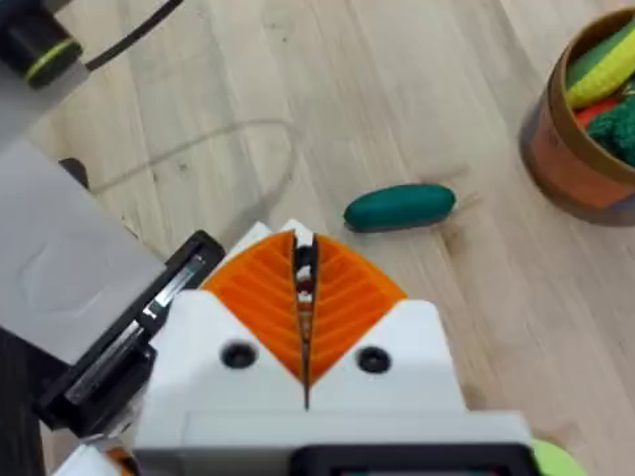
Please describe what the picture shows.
A white gripper with orange fingers is positioned over a light wooden surface, on which there are a dark green elongated object and a container of colourful toy-like vegetables.

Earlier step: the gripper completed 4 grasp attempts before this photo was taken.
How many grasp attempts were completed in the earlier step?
The gripper completed 4 grasp attempts.

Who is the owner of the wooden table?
The owner of the table cannot be determined from the photo.

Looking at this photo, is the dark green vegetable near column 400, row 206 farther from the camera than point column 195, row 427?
Yes

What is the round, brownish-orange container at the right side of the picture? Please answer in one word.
Pot

